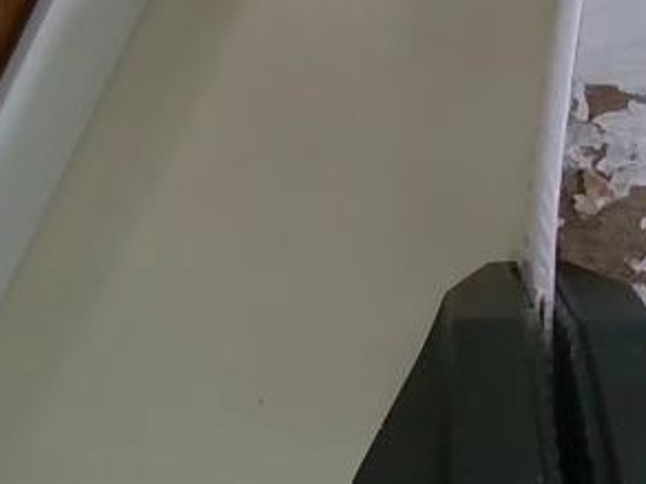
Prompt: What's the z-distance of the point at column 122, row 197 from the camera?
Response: 12 centimeters

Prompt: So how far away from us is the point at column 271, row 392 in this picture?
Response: 12 centimeters

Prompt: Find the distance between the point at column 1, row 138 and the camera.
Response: 10 centimeters

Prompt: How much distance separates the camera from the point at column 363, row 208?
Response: 12 centimeters

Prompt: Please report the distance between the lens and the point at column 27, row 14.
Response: 10 centimeters

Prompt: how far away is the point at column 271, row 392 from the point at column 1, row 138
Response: 5 centimeters

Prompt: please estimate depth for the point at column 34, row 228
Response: 12 centimeters

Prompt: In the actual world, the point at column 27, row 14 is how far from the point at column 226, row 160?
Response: 3 centimeters

